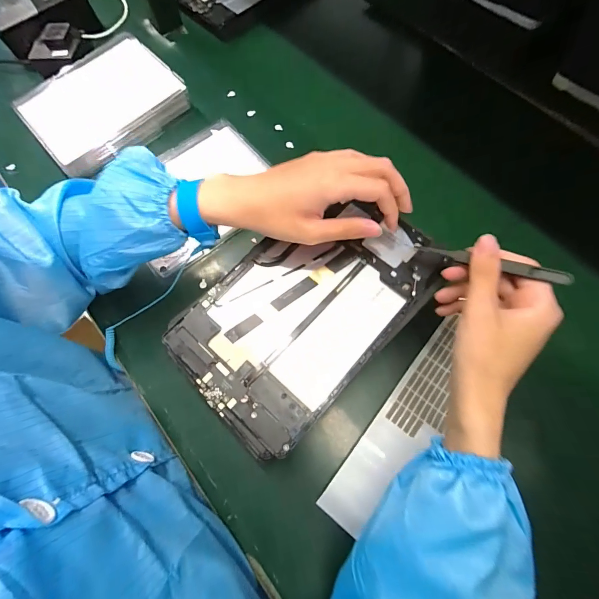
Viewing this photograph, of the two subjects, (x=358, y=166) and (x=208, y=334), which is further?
(x=208, y=334)

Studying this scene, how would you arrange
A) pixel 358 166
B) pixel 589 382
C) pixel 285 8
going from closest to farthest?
pixel 358 166, pixel 589 382, pixel 285 8

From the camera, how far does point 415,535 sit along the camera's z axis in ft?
0.79

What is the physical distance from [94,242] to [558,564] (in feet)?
1.79

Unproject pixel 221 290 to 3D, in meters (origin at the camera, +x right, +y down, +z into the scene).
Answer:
(-0.074, -0.009, 0.326)

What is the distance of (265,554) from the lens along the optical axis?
1.087ft

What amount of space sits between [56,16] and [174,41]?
0.632 feet

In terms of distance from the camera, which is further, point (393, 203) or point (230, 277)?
point (230, 277)

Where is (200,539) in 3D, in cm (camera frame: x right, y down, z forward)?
(-7.5, 18.1, 26.0)

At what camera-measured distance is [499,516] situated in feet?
0.76

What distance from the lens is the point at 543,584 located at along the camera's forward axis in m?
0.34

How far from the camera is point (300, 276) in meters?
0.33

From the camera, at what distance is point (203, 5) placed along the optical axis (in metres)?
0.61

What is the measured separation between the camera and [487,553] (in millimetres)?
222

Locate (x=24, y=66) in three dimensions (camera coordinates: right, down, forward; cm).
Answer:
(-47.0, -39.8, 58.7)

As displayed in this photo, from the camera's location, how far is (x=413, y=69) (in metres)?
0.61

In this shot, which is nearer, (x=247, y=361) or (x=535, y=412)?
(x=247, y=361)

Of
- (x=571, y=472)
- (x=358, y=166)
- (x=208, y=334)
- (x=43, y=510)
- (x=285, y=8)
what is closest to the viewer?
(x=43, y=510)

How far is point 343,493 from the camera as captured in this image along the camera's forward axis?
33.7 centimetres

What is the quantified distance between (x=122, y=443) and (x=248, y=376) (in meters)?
0.13

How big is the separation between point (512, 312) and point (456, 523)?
153 mm

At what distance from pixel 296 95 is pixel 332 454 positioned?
566 millimetres

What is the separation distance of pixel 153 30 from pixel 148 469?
0.70 m
